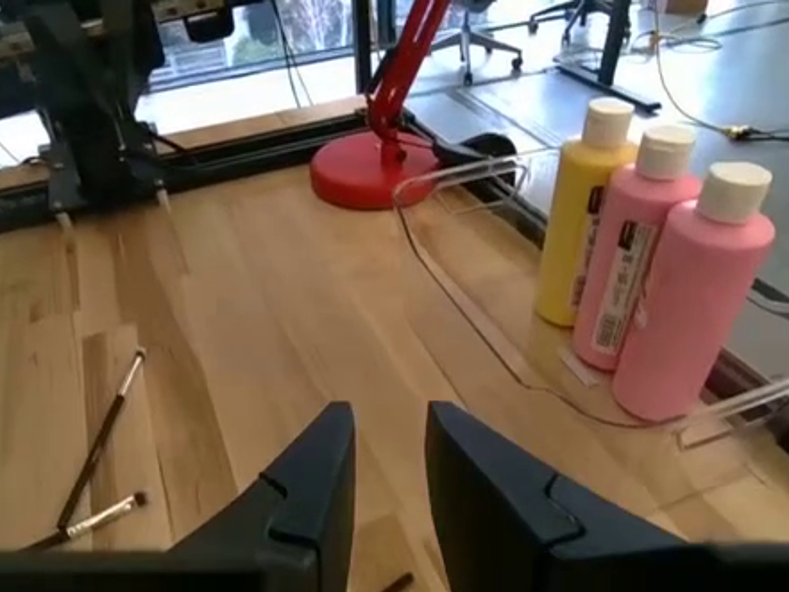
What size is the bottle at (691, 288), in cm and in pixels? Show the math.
Physical span ≈ 16.3 cm
Endpoints: (633, 414), (751, 163)
Apparent span = √((751 − 633)² + (414 − 163)²) = 277 px
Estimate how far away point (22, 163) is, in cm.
74.3
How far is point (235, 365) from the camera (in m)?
0.441
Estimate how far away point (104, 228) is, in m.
0.617
